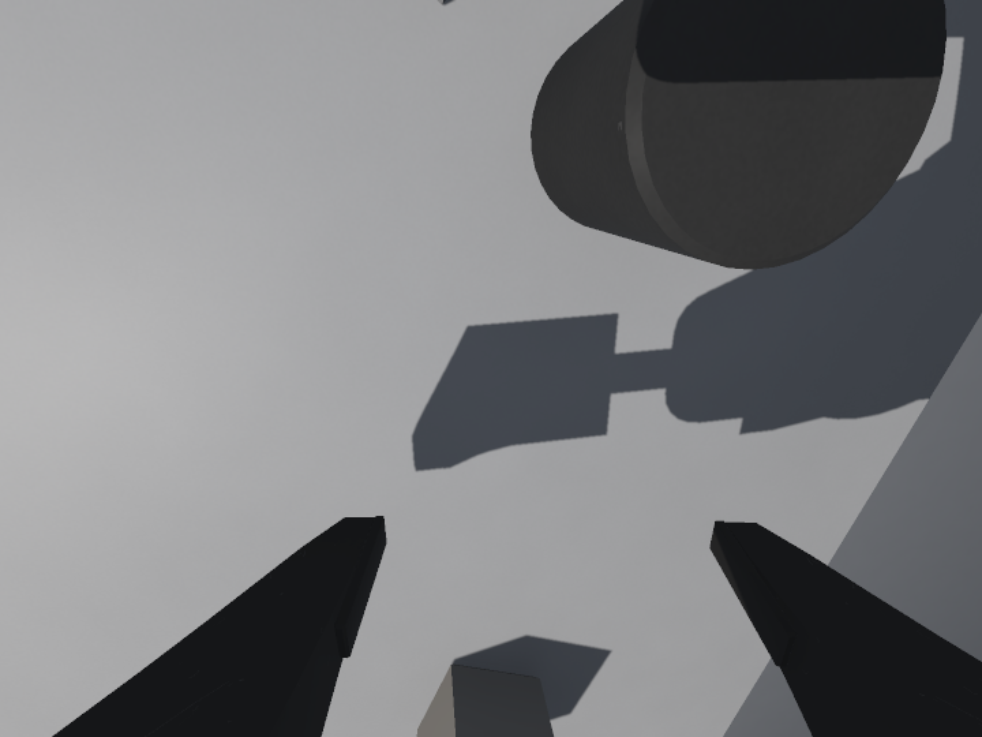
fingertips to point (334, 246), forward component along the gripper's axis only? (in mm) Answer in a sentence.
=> The forward offset of point (334, 246) from the gripper's fingertips along the gripper's axis is 17 millimeters.
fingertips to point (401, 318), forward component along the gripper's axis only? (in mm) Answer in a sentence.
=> The forward offset of point (401, 318) from the gripper's fingertips along the gripper's axis is 19 millimeters.
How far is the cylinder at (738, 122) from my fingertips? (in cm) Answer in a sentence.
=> The distance from the fingertips to the cylinder at (738, 122) is 8.1 centimeters.
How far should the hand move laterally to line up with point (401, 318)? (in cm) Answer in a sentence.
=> For the fingers to line up with point (401, 318), the hand should shift 3.3 centimeters to the left.
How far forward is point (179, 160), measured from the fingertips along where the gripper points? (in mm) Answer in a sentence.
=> In the pointing direction, the distance still to close between the jaws and point (179, 160) is 13 millimeters.
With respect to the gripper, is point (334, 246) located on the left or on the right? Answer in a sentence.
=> To bring the tool in line with point (334, 246), nudge it left.
